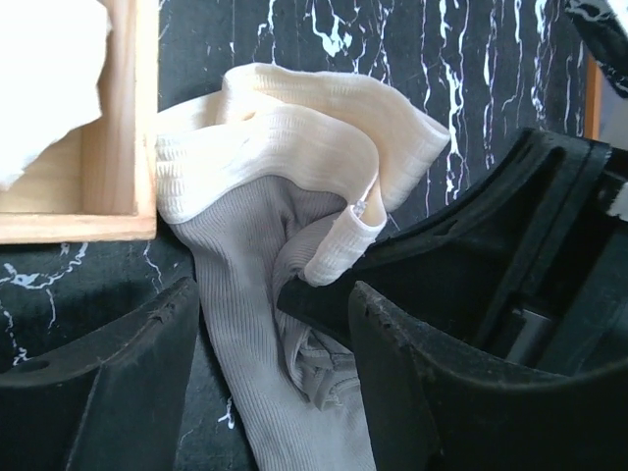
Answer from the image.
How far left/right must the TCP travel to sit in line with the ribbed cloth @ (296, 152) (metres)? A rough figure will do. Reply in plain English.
0.01 m to the right, approximately.

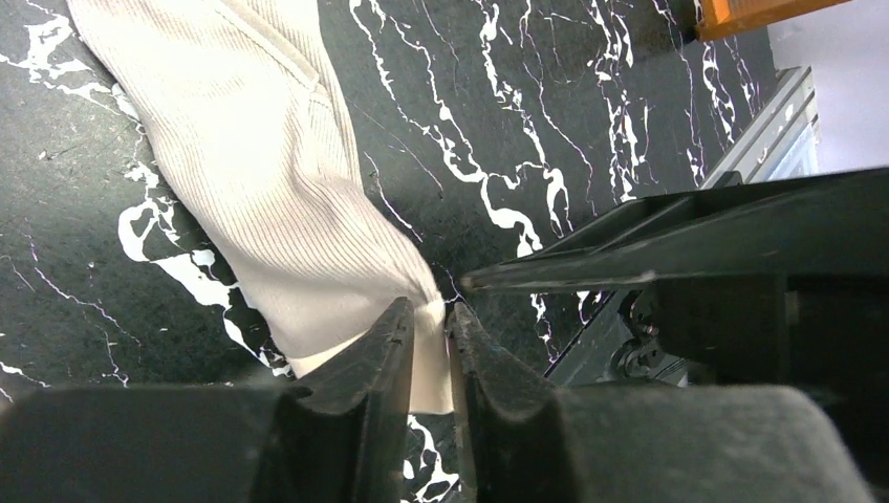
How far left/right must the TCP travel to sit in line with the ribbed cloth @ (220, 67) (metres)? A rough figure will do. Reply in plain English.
0.07 m to the left, approximately.

